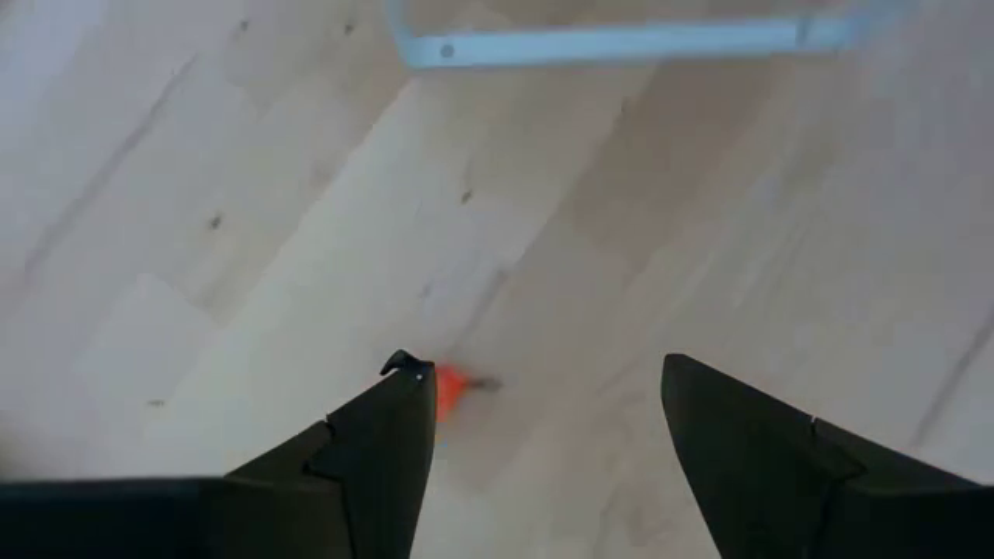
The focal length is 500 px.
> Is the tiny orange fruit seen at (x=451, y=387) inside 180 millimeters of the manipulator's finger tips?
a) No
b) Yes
b)
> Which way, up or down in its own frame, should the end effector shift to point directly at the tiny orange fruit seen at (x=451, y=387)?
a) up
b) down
b)
